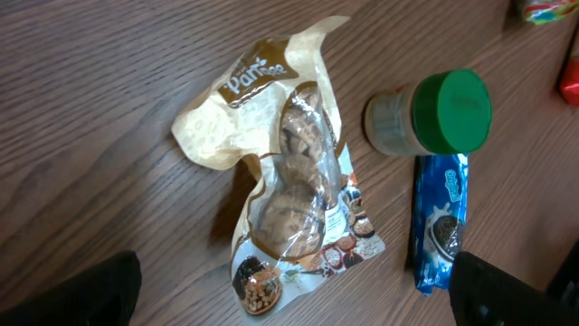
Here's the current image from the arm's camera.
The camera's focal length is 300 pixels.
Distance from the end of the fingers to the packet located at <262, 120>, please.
0.133 m.
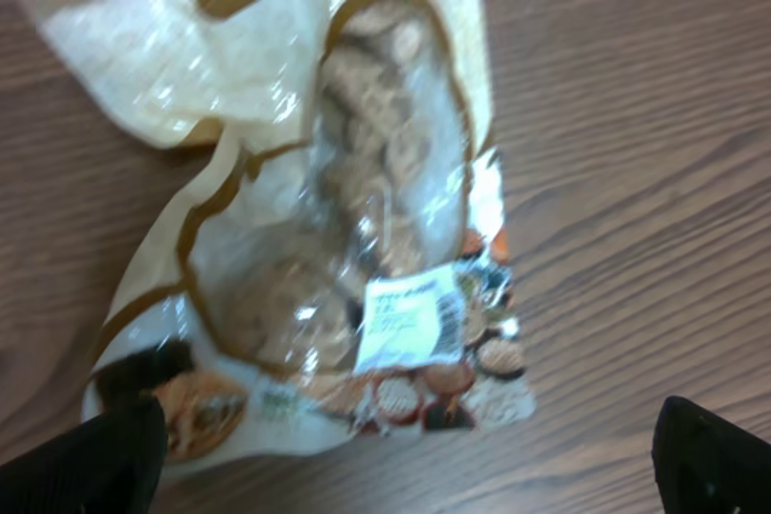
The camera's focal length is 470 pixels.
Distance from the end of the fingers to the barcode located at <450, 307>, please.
0.081 m.
